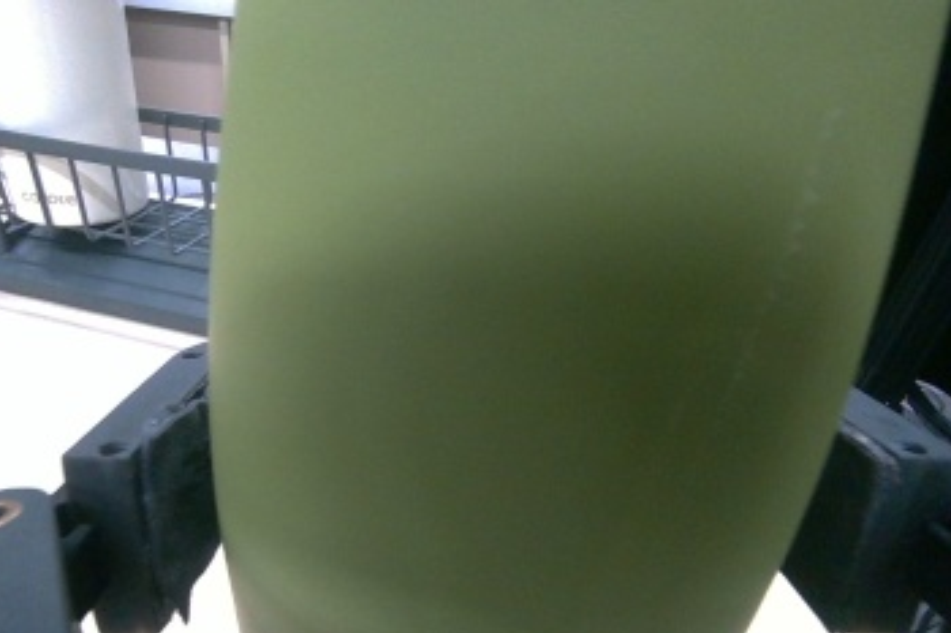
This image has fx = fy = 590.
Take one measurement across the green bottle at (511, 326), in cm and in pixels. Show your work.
Real size ~ 6.0 cm
Endpoints: (213, 326), (865, 326)
Size in pixels = 865 - 213 = 652 px
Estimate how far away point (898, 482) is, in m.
0.064
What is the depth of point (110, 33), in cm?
31.5
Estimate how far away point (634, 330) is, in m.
0.048
